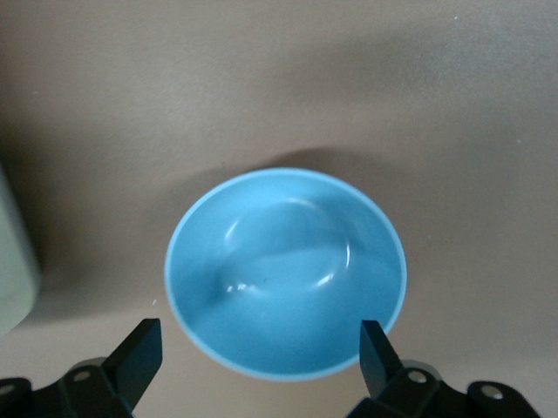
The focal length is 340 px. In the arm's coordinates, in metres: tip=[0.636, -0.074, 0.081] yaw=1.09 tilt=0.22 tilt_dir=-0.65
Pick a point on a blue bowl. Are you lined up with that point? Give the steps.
Blue bowl: at (283, 257)
Spot straight below the gripper: (270, 273)
Offset right in the picture ≈ 0.010 m
Offset up in the picture ≈ 0.012 m
Picture right, in the arm's axes = (cos(yaw), sin(yaw)) = (cos(1.09), sin(1.09)) = (0.462, 0.887)
Picture up, in the arm's axes = (-sin(yaw), cos(yaw)) = (-0.887, 0.462)
Move = offset right × picture right + offset up × picture up = 0.010 × (0.462, 0.887) + 0.012 × (-0.887, 0.462) = (-0.006, 0.014) m
Target = tip + move = (0.636, -0.074) + (-0.006, 0.014) = (0.630, -0.060) m
Length of the move = √((-0.006)² + 0.014²) = 0.015 m
Lined up (within 0.02 m)? 0.015 < 0.02, so yes
